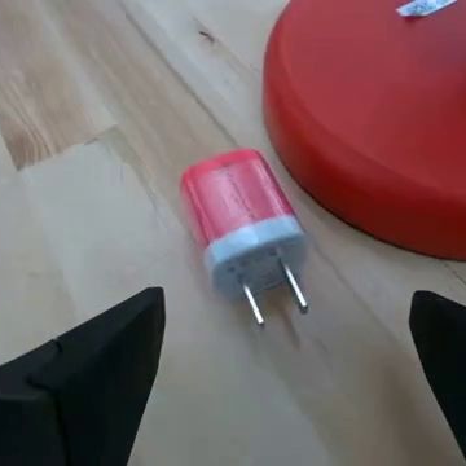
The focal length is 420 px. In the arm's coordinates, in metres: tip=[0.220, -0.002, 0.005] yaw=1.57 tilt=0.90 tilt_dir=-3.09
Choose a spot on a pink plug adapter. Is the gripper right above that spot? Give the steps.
Pink plug adapter: pixel (242, 216)
Going straight down, the gripper lands at: (290, 335)
Offset right in the image: about -0.012 m
Offset up in the image: about 0.023 m
Image right, in the arm's axes = (cos(yaw), sin(yaw)) = (cos(1.57), sin(1.57)) = (0.001, 1.000)
Image up, in the arm's axes = (-sin(yaw), cos(yaw)) = (-1.000, 0.001)
Move = offset right * image right + offset up * image up = -0.012 * (0.001, 1.000) + 0.023 * (-1.000, 0.001) = (-0.023, -0.012) m
New position = tip + move = (0.220, -0.002) + (-0.023, -0.012) = (0.197, -0.014) m
Length of the move = sqrt((-0.023)^2 + (-0.012)^2) = 0.026 m
Lined up (within 0.02 m)? 0.026 >= 0.02, so no
